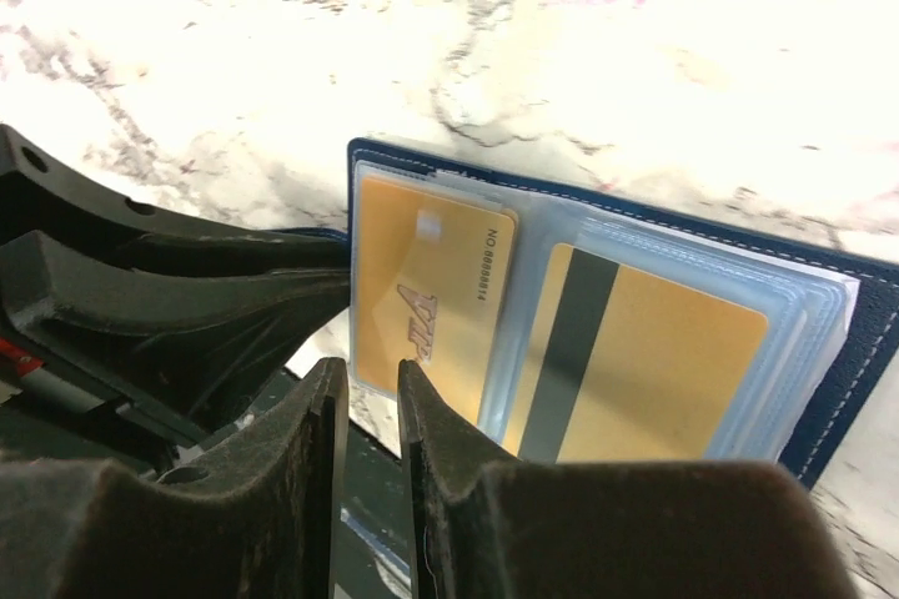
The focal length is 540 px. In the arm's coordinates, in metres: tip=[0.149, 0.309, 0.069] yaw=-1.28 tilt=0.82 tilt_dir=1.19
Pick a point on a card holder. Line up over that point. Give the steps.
Card holder: pixel (870, 330)
Spot straight below the gripper: (463, 317)
Gap right in the image ≈ 0.101 m
Gap up in the image ≈ 0.022 m, ignoring height (the point only appears below the landing spot because of the viewpoint)
Image right, in the arm's axes = (cos(yaw), sin(yaw)) = (cos(-1.28), sin(-1.28)) = (0.287, -0.958)
Image up, in the arm's axes = (-sin(yaw), cos(yaw)) = (0.958, 0.287)
Move = gap right × image right + gap up × image up = 0.101 × (0.287, -0.958) + 0.022 × (0.958, 0.287) = (0.050, -0.090) m
Goal = tip + move = (0.149, 0.309) + (0.050, -0.090) = (0.199, 0.219) m
Distance to move = √(0.050² + (-0.090)²) = 0.103 m
Lined up before the move (within 0.02 m)? 0.103 ≥ 0.02, so no
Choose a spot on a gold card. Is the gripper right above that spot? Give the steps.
Gold card: pixel (432, 240)
Spot straight below the gripper: (463, 317)
Gap right in the image ≈ -0.012 m
Gap up in the image ≈ 0.026 m
Image right, in the arm's axes = (cos(yaw), sin(yaw)) = (cos(-1.28), sin(-1.28)) = (0.287, -0.958)
Image up, in the arm's axes = (-sin(yaw), cos(yaw)) = (0.958, 0.287)
Move = gap right × image right + gap up × image up = -0.012 × (0.287, -0.958) + 0.026 × (0.958, 0.287) = (0.021, 0.019) m
Goal = tip + move = (0.149, 0.309) + (0.021, 0.019) = (0.170, 0.328) m
Distance to move = √(0.021² + 0.019²) = 0.028 m
Lined up (within 0.02 m)? 0.028 ≥ 0.02, so no
